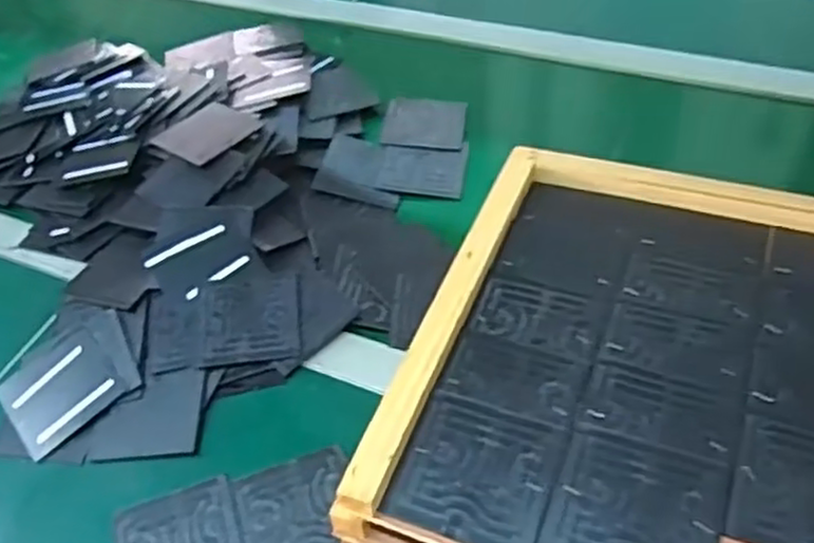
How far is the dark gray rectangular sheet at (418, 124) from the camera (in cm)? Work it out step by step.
Edges: (381, 121), (465, 127)
Physical size ≈ 8.4 cm
Size in the image = sqrt((465 - 381)^2 + (127 - 121)^2) = 84 px
Focal length ≈ 760 px
Depth = focal length * physical size / size in the image = 760 * 8.4 / 84 = 76.0 cm
